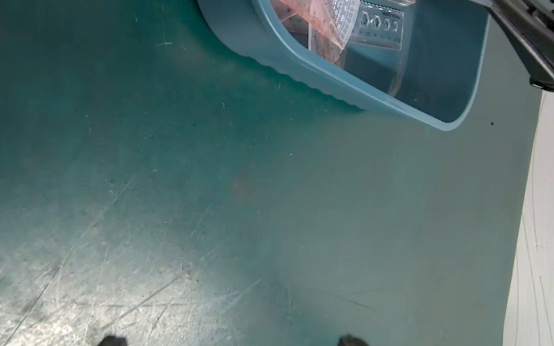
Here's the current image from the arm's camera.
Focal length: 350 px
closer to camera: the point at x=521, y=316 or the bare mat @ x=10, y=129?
the bare mat @ x=10, y=129
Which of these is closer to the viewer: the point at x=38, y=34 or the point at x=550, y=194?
the point at x=38, y=34
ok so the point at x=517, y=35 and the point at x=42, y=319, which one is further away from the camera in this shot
the point at x=517, y=35
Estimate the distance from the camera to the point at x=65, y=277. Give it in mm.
about 160 mm
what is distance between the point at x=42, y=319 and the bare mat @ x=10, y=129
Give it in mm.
about 85 mm
